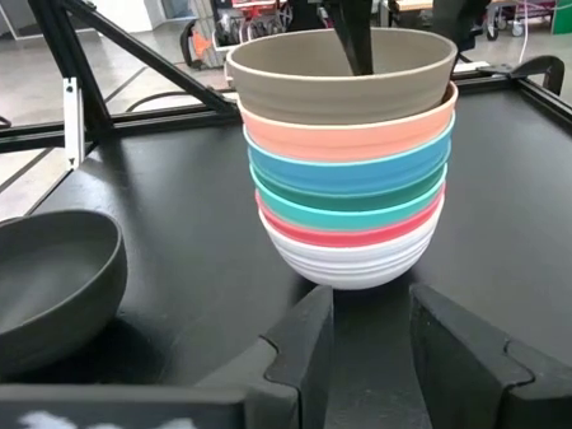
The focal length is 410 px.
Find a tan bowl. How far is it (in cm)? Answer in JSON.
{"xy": [298, 87], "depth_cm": 21.4}
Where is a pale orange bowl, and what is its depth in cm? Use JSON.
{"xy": [355, 141], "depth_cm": 23.3}
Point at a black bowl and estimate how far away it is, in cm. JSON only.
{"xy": [24, 288], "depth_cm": 36.0}
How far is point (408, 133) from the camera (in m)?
0.24
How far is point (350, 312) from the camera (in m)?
0.35
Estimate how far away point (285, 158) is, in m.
0.25
